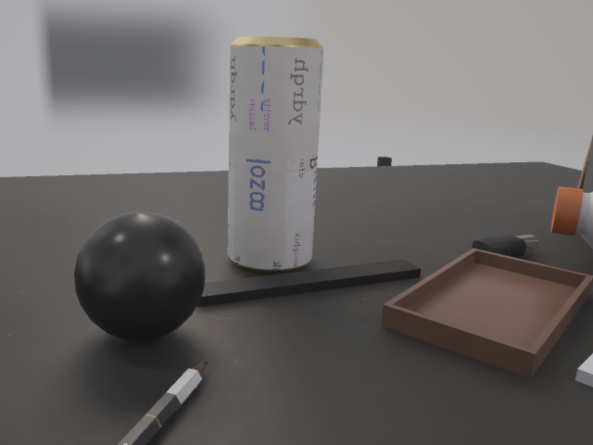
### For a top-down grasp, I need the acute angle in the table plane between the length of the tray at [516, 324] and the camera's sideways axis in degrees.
53

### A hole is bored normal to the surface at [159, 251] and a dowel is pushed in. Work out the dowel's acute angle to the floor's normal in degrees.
50

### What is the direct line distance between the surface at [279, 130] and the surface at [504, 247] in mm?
174

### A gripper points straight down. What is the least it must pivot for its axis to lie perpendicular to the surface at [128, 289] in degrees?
77

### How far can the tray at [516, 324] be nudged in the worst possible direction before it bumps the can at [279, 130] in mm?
69

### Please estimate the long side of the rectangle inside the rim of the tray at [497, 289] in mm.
112

